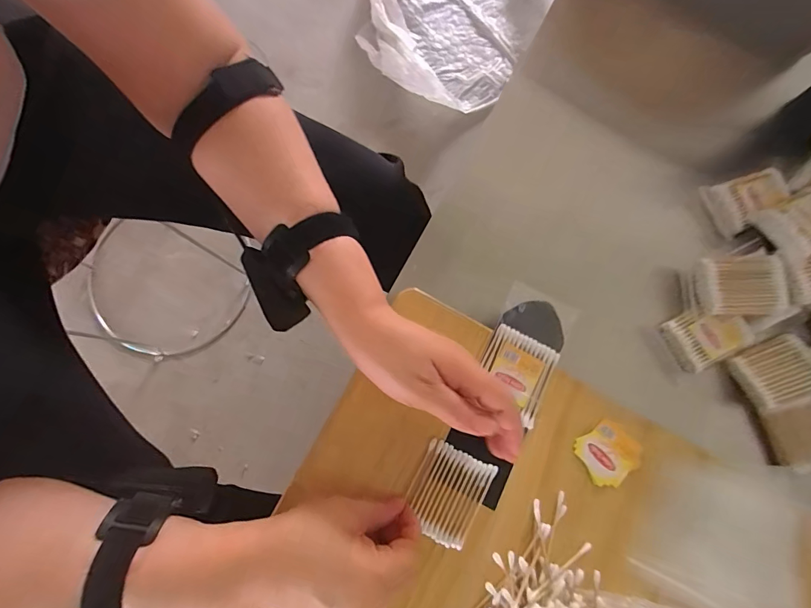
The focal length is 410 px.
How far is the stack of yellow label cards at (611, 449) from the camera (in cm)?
35.1
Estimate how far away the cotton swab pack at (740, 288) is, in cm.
41.1
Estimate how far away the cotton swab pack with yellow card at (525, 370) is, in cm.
35.5
